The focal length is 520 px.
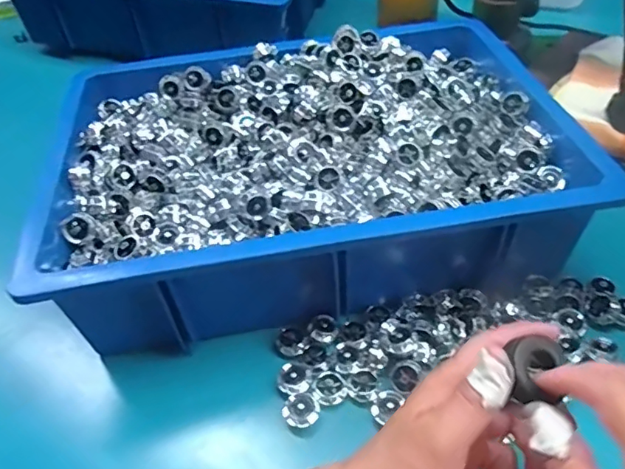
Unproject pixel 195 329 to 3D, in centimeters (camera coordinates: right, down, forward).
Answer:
(-9.3, 7.6, 42.0)

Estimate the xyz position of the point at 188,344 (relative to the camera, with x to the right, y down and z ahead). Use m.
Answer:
(-0.102, 0.090, 0.430)

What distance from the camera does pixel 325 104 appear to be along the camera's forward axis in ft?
1.647

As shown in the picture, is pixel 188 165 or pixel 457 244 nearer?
pixel 457 244

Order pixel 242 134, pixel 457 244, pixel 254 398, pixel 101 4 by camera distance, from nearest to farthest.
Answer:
1. pixel 457 244
2. pixel 254 398
3. pixel 242 134
4. pixel 101 4

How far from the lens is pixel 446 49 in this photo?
60.4 cm

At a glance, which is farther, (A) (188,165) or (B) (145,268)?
(A) (188,165)

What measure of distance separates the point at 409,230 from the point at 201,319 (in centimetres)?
17.7

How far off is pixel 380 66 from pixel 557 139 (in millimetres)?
187

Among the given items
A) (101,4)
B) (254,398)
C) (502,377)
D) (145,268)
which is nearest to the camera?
(502,377)

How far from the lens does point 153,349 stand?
440mm

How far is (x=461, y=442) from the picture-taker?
0.888ft

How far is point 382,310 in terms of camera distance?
1.447 ft

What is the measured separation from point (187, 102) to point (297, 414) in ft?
1.146

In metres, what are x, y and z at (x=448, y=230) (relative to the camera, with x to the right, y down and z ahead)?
(0.097, -0.003, 0.375)

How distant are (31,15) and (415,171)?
2.461ft

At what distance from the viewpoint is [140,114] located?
517 millimetres

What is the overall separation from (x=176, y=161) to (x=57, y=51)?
1.805 feet

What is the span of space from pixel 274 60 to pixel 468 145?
0.236m

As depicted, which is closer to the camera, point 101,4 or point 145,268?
point 145,268

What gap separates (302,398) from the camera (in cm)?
38.4

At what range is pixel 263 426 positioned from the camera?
1.474 ft

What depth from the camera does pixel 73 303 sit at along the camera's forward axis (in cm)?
37.1
